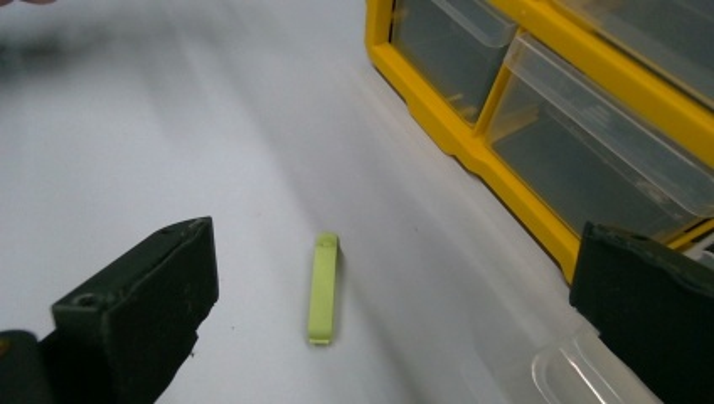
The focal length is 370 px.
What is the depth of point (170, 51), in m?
0.332
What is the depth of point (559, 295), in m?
0.220
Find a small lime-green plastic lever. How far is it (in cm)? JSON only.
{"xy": [320, 320], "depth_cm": 19.7}
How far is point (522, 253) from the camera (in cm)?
23.4
